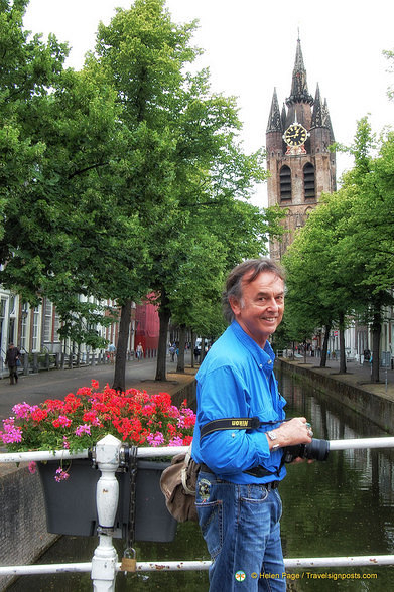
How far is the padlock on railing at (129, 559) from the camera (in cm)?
270.7
